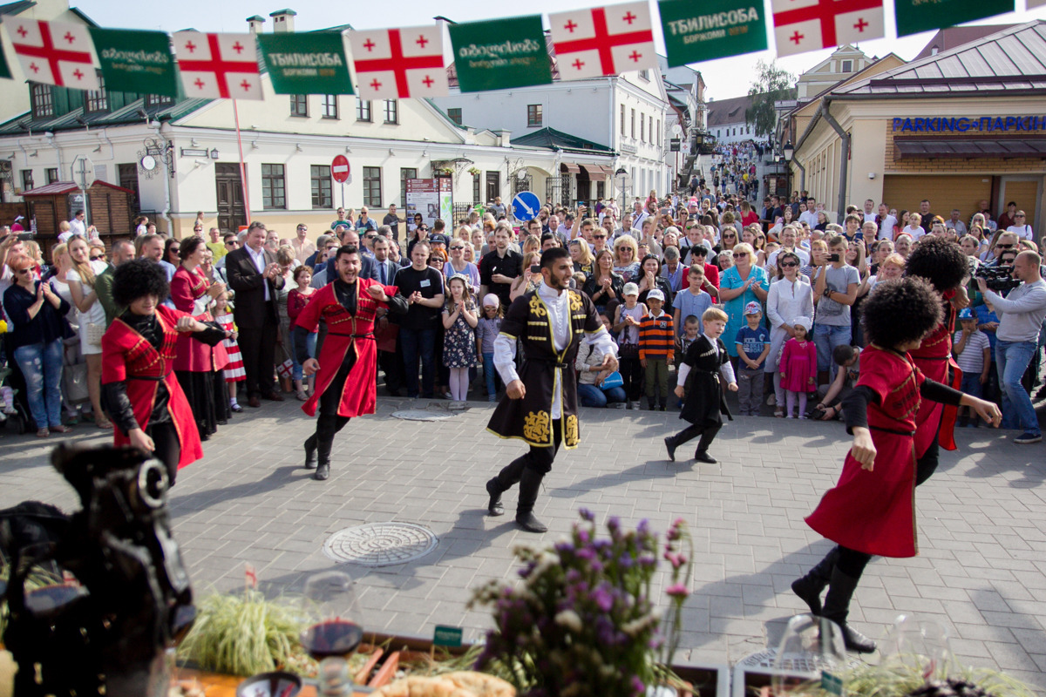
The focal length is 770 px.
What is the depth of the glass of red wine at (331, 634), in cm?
260.9
